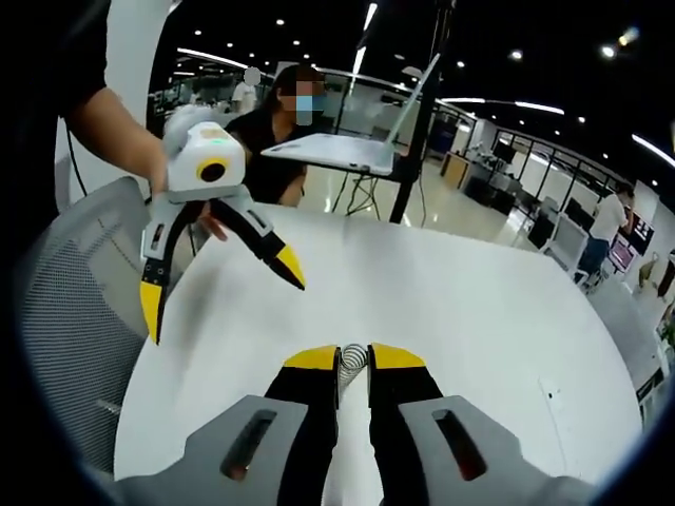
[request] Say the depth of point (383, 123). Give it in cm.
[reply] 486.0 cm
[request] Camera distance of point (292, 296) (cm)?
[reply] 30.1 cm
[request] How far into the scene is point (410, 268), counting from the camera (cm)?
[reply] 41.8 cm
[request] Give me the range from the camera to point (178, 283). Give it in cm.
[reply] 26.0 cm
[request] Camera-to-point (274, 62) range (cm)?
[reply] 392.2 cm
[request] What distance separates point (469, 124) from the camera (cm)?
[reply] 463.9 cm
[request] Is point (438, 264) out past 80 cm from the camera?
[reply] No
